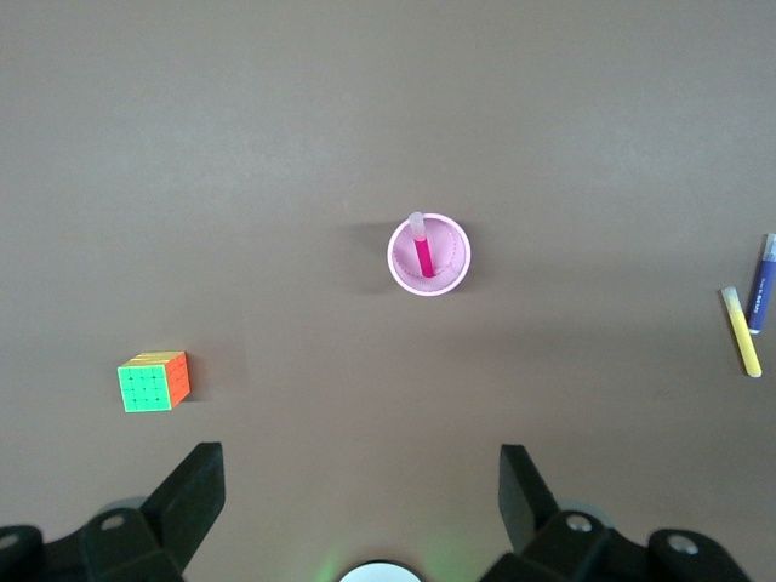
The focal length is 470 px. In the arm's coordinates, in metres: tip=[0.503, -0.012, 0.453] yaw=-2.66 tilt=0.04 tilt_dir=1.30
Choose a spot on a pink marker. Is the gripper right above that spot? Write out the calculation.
Pink marker: at (416, 218)
Spot straight below the gripper: (393, 302)
Offset right in the image ≈ 0.030 m
Offset up in the image ≈ 0.103 m
Image right, in the arm's axes = (cos(yaw), sin(yaw)) = (cos(-2.66), sin(-2.66)) = (-0.886, -0.463)
Image up, in the arm's axes = (-sin(yaw), cos(yaw)) = (0.463, -0.886)
Move = offset right × image right + offset up × image up = 0.030 × (-0.886, -0.463) + 0.103 × (0.463, -0.886) = (0.021, -0.105) m
Target = tip + move = (0.503, -0.012) + (0.021, -0.105) = (0.524, -0.117) m
Length of the move = √(0.021² + (-0.105)²) = 0.107 m
Lined up (within 0.02 m)? 0.107 ≥ 0.02, so no
